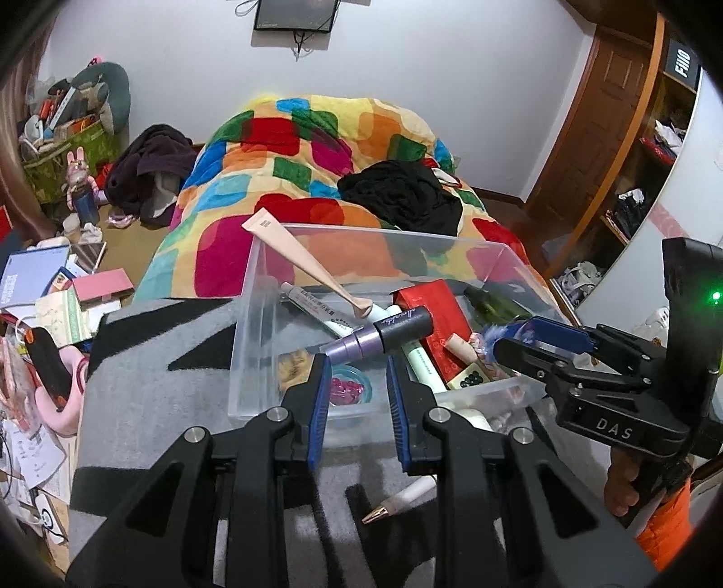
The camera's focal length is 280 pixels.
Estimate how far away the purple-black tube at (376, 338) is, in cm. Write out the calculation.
True size ≈ 2.3 cm
Endpoints: (371, 324), (383, 353)
Apparent size = √((383 - 371)² + (353 - 324)²) = 31 px
Depth = focal length · true size / apparent size = 280 · 2.3 / 31 = 20.8 cm
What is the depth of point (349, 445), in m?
0.17
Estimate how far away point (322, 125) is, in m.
0.69
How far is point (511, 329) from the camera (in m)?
0.18
